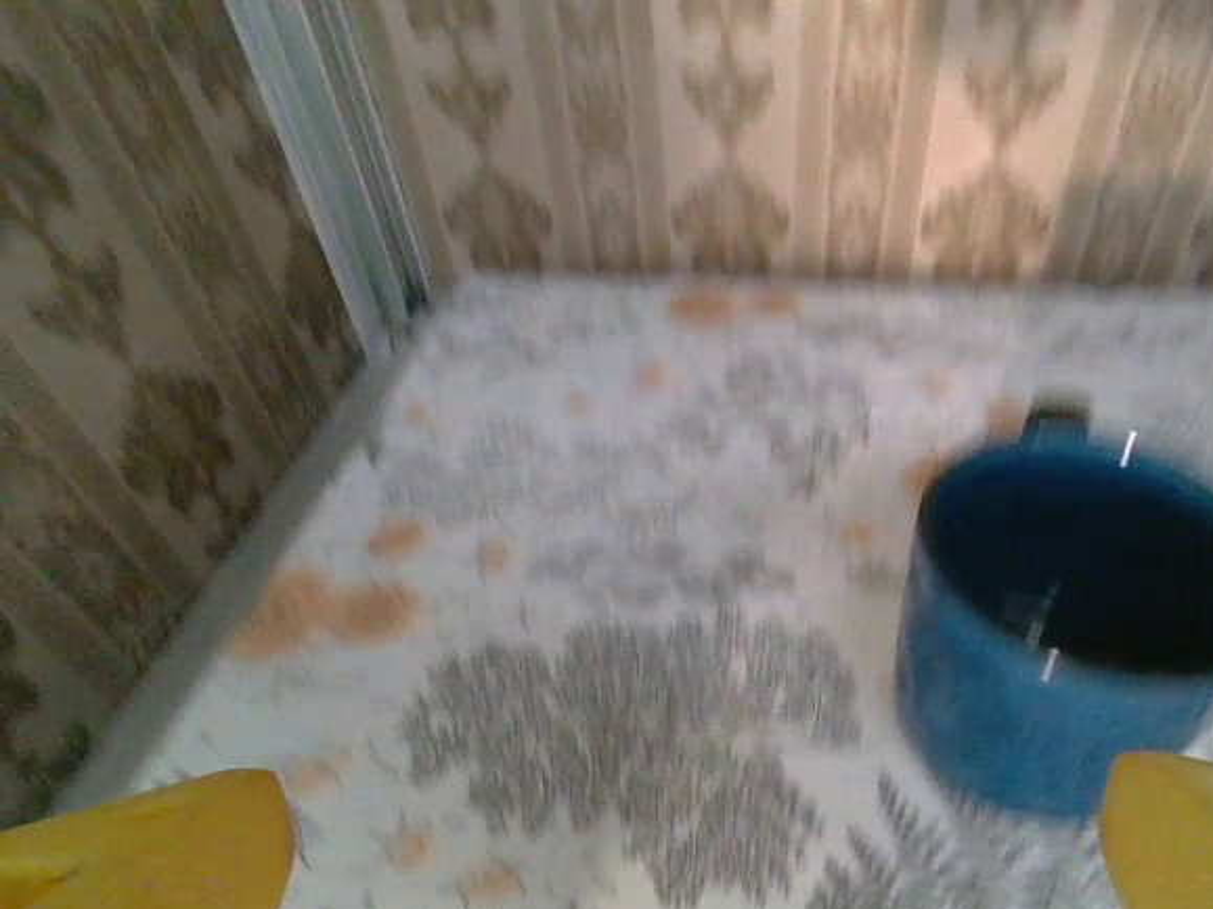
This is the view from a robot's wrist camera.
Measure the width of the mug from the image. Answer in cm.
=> around 11.1 cm
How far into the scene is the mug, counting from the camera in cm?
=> around 25.8 cm
